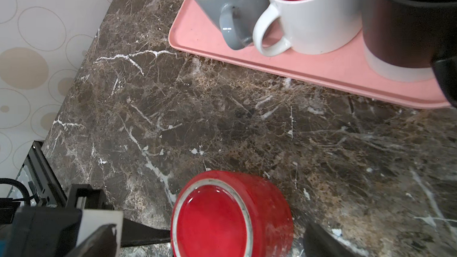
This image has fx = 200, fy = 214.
Where does the pink tray near (338, 70) sit laterally compared with the fingertips (inches)?
right: 5.4
how far forward along the gripper's pointing direction is the red mug near (232, 224) relative to the finger tips
Use inches.
1.4
In the gripper's own coordinates, how far up or down is the pink tray near (338, 70) from its approach axis (inches)?
up: 1.4
Looking at the image, is the red mug near (232, 224) situated on the gripper's left or right?
right
